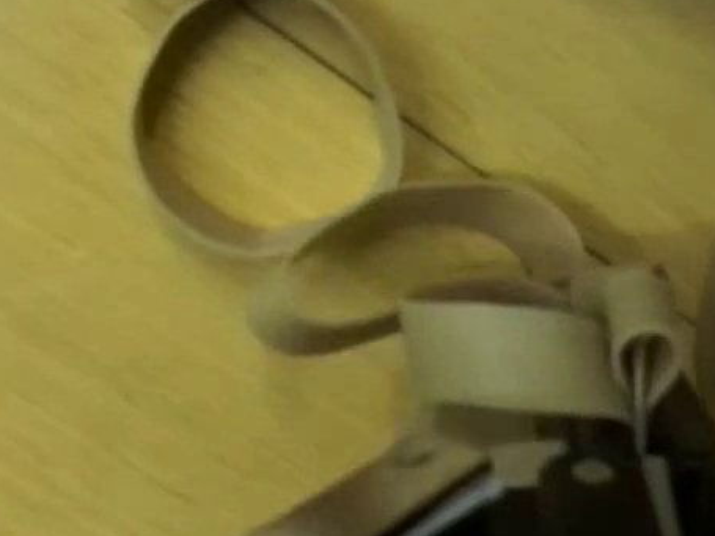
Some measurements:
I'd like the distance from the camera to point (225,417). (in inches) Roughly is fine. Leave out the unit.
8

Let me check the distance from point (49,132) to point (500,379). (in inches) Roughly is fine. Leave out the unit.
3

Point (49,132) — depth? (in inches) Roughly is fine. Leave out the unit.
7

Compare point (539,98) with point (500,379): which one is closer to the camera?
point (500,379)

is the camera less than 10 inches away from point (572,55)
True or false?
True

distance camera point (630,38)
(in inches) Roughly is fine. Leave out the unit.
7

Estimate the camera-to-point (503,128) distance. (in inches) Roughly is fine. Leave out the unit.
7

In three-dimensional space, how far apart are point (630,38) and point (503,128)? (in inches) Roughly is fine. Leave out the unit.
1

